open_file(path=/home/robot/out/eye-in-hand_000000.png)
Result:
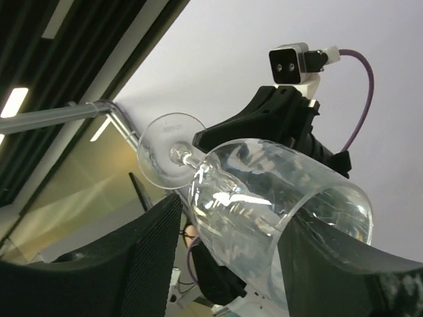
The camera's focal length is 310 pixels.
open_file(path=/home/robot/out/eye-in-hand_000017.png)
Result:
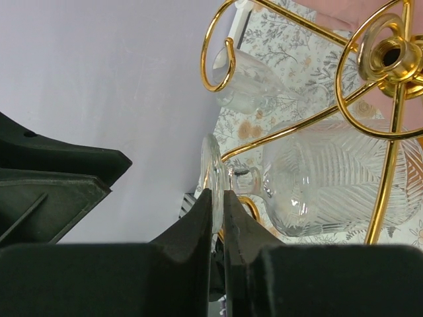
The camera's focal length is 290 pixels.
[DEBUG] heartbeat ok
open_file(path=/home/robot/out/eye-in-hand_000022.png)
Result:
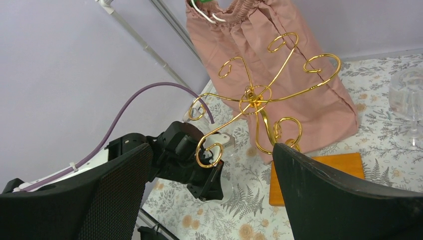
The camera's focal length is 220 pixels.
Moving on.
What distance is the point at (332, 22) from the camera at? 0.63m
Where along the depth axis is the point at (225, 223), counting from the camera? 0.60m
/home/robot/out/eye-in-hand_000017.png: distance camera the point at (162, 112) 0.72m
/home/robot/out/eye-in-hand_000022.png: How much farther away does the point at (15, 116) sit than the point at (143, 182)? 0.48m
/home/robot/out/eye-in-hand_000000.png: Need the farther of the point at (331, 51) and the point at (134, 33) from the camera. the point at (134, 33)
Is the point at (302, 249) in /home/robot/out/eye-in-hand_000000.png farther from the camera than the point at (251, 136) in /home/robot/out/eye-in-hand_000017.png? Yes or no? no
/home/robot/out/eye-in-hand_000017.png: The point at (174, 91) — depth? 0.72m
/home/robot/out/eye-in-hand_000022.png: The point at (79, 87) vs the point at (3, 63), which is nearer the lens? the point at (3, 63)
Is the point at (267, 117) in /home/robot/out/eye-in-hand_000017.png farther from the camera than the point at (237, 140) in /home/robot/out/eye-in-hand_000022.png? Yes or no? no
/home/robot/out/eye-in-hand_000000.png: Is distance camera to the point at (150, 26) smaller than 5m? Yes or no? yes
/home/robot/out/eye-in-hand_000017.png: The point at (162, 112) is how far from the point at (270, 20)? 0.33m
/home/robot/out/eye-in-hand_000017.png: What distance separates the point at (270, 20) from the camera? 0.64m
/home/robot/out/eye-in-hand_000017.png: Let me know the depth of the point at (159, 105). 0.71m
